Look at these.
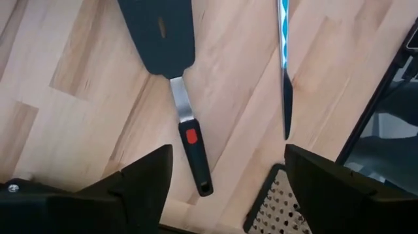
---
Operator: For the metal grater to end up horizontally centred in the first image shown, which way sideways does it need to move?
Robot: Left.
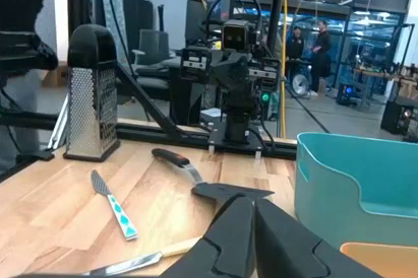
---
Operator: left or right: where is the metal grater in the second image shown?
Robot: Left.
